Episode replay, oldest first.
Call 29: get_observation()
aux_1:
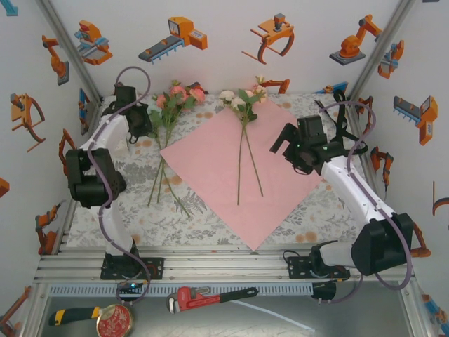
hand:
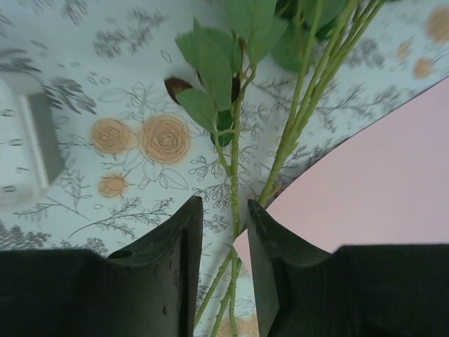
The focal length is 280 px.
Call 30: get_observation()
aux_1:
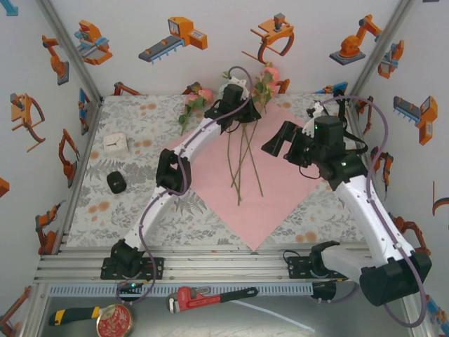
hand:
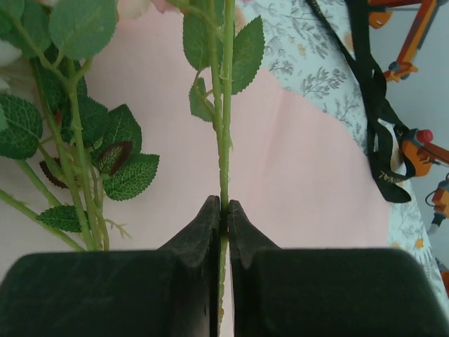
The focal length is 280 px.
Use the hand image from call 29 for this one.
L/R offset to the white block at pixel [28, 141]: Left 117 mm.
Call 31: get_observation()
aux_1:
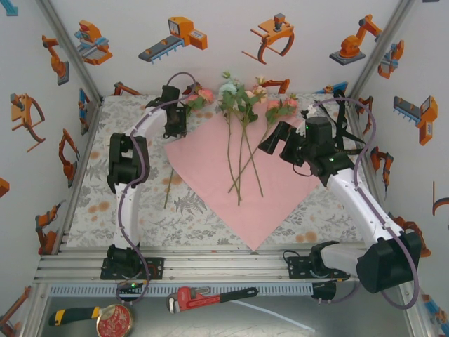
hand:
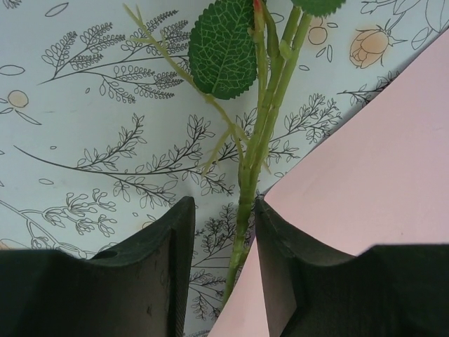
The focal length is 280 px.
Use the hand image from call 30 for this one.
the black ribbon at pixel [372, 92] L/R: Right.
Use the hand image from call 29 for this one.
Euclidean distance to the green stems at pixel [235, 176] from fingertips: 73 mm.
